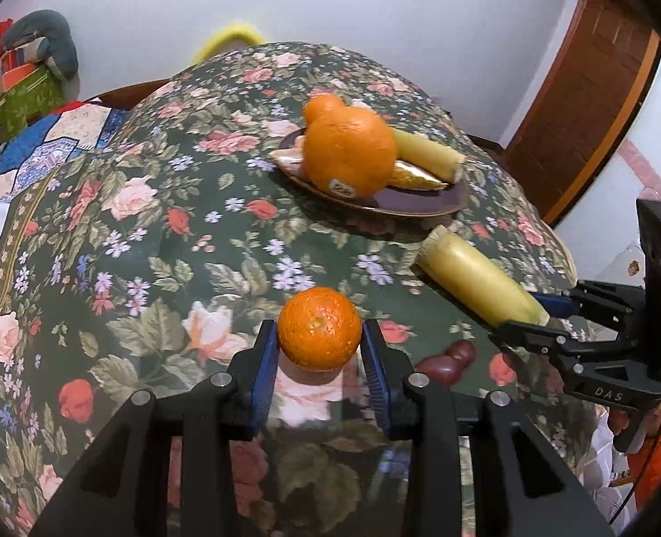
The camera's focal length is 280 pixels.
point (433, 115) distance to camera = 18.4 inches
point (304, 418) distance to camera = 4.7 inches
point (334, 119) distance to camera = 6.2 inches
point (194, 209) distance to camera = 7.1 inches
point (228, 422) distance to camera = 2.5 inches
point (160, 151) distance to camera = 7.9 inches
